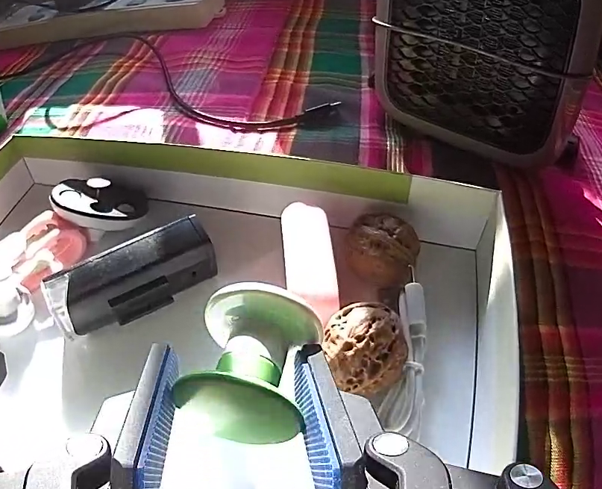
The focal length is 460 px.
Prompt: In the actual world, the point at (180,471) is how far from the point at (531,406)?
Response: 5.0 inches

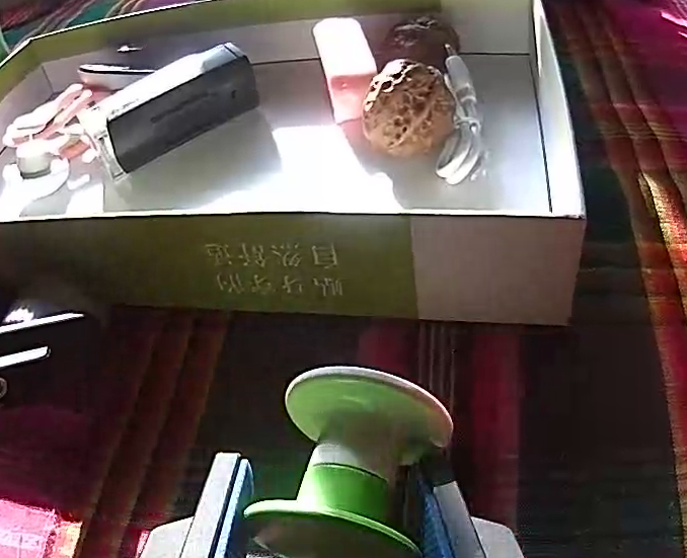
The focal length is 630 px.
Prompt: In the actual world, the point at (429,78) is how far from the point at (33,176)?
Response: 5.8 inches

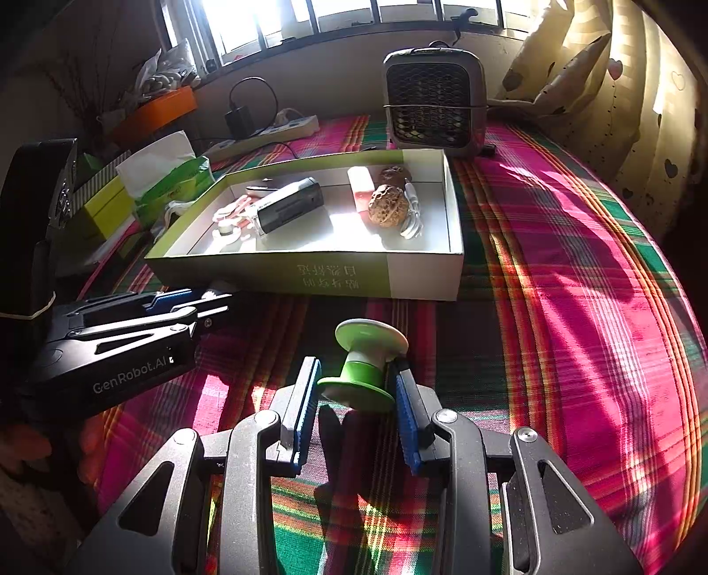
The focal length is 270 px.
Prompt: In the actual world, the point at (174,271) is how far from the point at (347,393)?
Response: 6.6 inches

